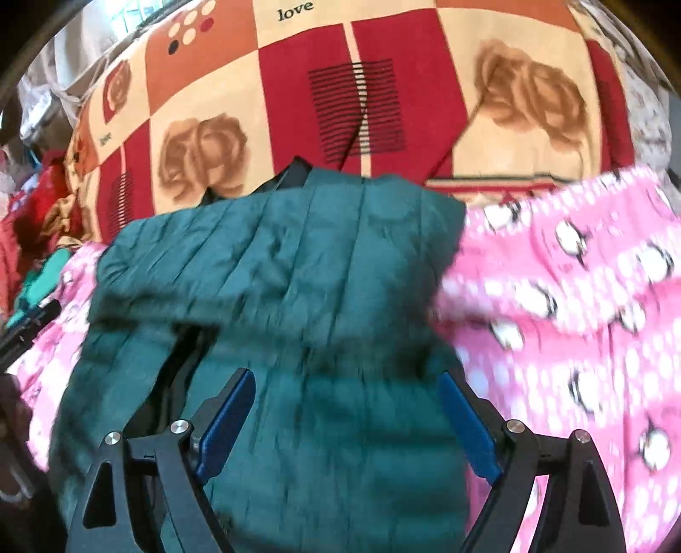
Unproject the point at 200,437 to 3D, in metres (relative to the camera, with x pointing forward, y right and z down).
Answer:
(0.065, -0.044, 0.042)

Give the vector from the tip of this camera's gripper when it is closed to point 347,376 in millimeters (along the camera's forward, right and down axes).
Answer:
(45, 2, 15)

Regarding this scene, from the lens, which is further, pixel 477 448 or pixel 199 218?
pixel 199 218

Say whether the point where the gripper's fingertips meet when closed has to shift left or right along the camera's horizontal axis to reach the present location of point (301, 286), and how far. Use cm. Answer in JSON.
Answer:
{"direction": "left", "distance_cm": 3.1}

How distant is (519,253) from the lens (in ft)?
0.797

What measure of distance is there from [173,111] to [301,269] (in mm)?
410

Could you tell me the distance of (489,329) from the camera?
21.1cm

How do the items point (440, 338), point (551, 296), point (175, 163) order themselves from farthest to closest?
point (175, 163) → point (551, 296) → point (440, 338)

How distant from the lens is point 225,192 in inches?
13.40

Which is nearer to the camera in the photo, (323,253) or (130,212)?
(323,253)

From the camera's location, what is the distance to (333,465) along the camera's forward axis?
135mm

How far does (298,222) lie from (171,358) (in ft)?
0.555

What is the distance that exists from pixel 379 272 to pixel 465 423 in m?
0.124

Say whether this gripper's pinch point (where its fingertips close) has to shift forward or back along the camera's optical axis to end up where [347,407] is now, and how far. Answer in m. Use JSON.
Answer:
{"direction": "forward", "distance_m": 0.030}

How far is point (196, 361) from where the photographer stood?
0.191 meters

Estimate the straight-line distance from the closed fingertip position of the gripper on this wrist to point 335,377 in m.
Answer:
0.048

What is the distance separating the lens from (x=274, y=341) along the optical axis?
0.198m

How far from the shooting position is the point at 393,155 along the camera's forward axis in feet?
0.927

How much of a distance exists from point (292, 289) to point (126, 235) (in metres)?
0.279

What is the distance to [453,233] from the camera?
0.225m

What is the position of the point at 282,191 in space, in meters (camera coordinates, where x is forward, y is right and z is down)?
(0.262, -0.065, -0.118)

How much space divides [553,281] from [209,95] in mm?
526

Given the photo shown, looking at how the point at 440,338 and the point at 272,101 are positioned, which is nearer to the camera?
the point at 440,338

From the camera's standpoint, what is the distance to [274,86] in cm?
26.1

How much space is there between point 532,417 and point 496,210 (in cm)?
22.8

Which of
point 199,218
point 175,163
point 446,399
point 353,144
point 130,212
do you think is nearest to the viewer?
point 446,399

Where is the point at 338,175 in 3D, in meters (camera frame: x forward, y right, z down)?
(0.283, -0.005, -0.146)
